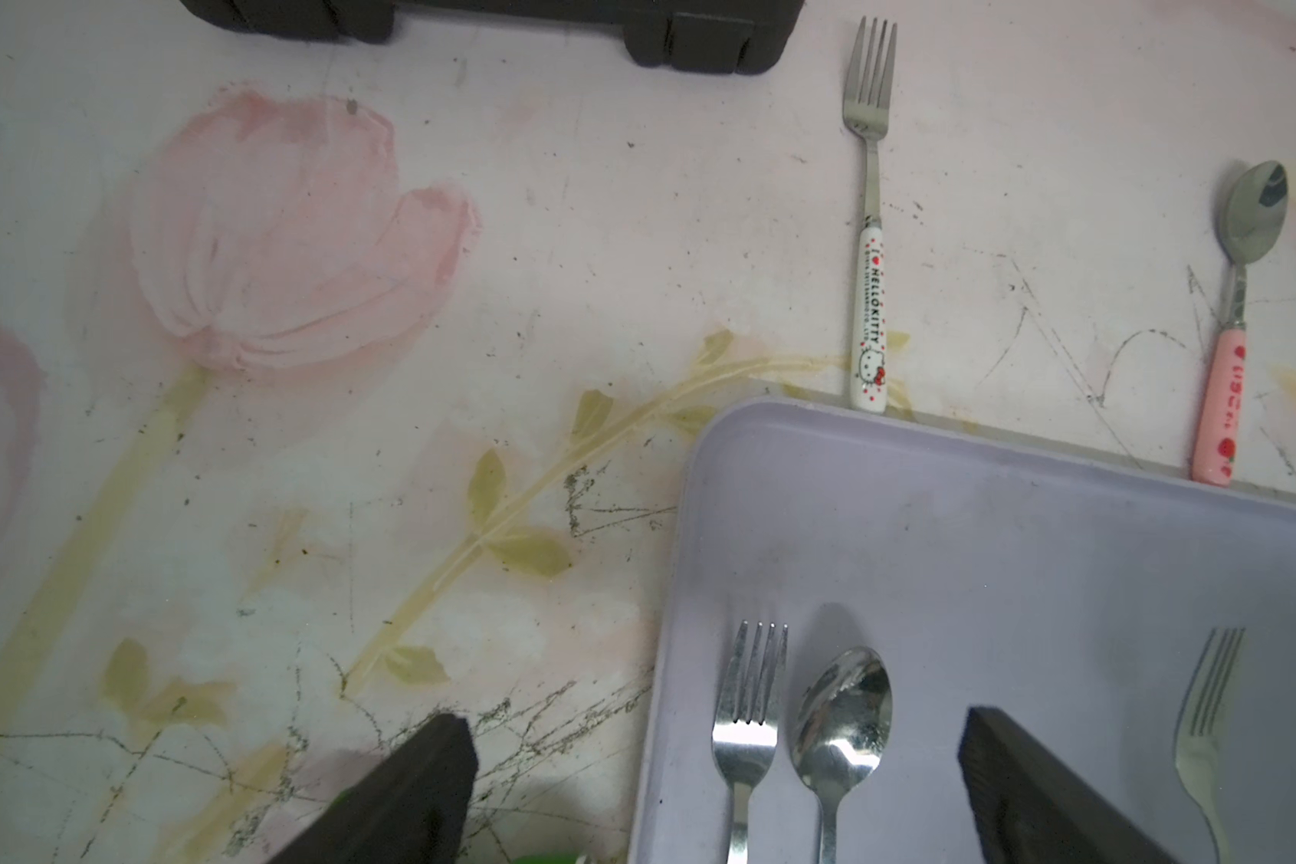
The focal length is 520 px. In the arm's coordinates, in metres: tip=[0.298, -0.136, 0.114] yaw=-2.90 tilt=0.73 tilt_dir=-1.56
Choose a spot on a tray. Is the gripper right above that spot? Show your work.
Tray: pixel (1035, 583)
Going straight down, the gripper lands at: (668, 665)
Offset right in the picture ≈ 0.158 m
Offset up in the picture ≈ 0.025 m
Picture right, in the arm's axes = (cos(yaw), sin(yaw)) = (cos(-2.90), sin(-2.90)) = (-0.971, -0.239)
Picture up, in the arm's axes = (-sin(yaw), cos(yaw)) = (0.239, -0.971)
Move = offset right * picture right + offset up * picture up = 0.158 * (-0.971, -0.239) + 0.025 * (0.239, -0.971) = (-0.147, -0.062) m
Target = tip + move = (0.298, -0.136) + (-0.147, -0.062) = (0.151, -0.198) m
Distance to move = sqrt((-0.147)^2 + (-0.062)^2) = 0.160 m
Lined up (within 0.02 m)? 0.160 >= 0.02, so no
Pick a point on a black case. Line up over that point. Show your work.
Black case: pixel (713, 36)
Going straight down, the gripper lands at: (668, 665)
Offset right in the picture ≈ 0.013 m
Offset up in the picture ≈ 0.231 m
Picture right, in the arm's axes = (cos(yaw), sin(yaw)) = (cos(-2.90), sin(-2.90)) = (-0.971, -0.239)
Picture up, in the arm's axes = (-sin(yaw), cos(yaw)) = (0.239, -0.971)
Move = offset right * picture right + offset up * picture up = 0.013 * (-0.971, -0.239) + 0.231 * (0.239, -0.971) = (0.043, -0.227) m
Target = tip + move = (0.298, -0.136) + (0.043, -0.227) = (0.341, -0.363) m
Distance to move = sqrt(0.043^2 + (-0.227)^2) = 0.231 m
Already lined up (within 0.02 m)? 0.231 >= 0.02, so no
